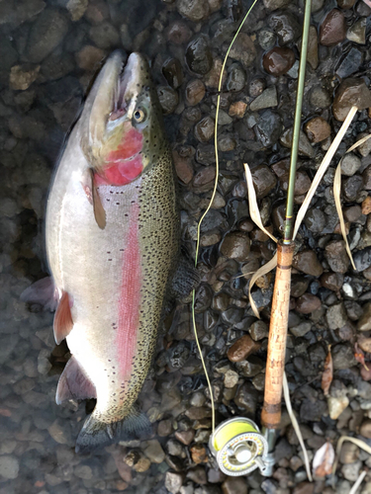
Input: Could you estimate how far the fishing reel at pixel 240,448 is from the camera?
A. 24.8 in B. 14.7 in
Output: A. 24.8 in
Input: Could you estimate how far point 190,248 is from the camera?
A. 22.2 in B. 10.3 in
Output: A. 22.2 in
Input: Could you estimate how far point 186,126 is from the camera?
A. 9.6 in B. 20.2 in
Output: B. 20.2 in
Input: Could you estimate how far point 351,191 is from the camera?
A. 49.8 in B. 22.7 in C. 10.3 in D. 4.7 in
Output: B. 22.7 in
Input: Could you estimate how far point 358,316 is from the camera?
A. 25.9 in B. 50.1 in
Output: A. 25.9 in
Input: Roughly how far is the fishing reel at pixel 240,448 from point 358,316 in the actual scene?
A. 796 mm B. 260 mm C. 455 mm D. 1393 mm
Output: B. 260 mm
